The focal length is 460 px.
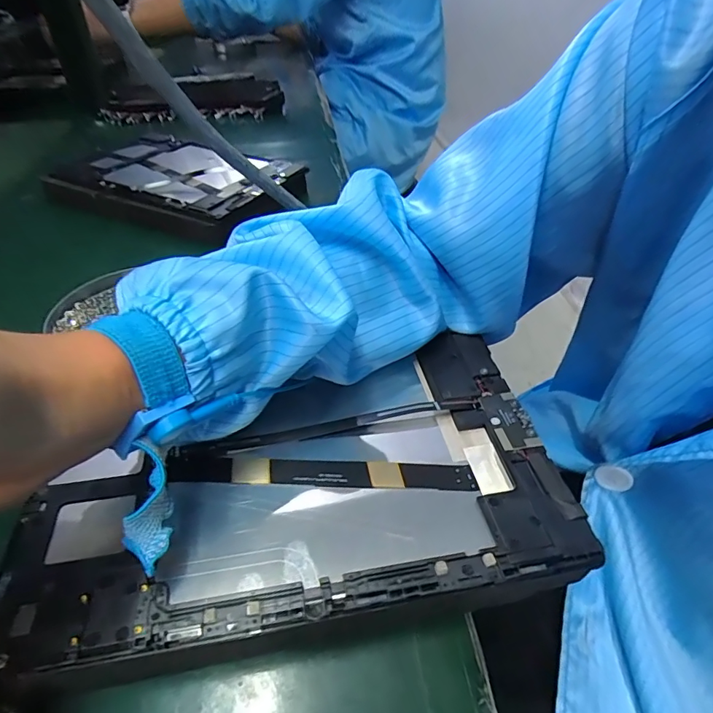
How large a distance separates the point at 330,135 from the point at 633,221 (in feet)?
1.691

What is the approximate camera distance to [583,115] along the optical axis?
0.748 ft

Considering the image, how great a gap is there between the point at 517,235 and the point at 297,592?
0.660 ft

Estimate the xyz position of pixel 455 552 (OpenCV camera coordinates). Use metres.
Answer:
(0.041, 0.080, 0.190)

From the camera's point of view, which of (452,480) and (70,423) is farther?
(452,480)

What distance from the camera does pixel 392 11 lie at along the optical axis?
3.169ft

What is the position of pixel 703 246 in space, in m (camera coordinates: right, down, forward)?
(0.150, -0.047, 0.200)

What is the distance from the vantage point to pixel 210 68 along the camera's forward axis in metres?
1.243

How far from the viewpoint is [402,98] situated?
3.470 ft

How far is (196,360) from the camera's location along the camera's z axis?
17.9cm

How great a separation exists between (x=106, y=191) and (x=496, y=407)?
43.2 centimetres

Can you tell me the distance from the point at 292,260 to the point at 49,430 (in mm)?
119

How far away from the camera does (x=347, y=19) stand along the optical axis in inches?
36.80

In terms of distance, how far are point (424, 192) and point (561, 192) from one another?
0.267 feet

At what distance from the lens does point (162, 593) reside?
0.176 metres

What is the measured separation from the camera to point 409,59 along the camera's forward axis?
3.328ft

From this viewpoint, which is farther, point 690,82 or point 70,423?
point 690,82

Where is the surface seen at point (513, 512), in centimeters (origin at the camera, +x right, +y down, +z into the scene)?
(6.9, 6.8, 20.2)

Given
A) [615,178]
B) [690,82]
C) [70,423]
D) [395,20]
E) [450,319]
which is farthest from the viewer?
[395,20]

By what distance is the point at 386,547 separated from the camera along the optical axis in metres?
0.192

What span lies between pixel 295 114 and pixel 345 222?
71.3 centimetres

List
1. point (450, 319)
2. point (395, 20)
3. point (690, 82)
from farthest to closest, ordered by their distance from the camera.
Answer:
point (395, 20) > point (450, 319) > point (690, 82)

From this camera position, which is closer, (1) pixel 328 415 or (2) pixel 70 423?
(2) pixel 70 423
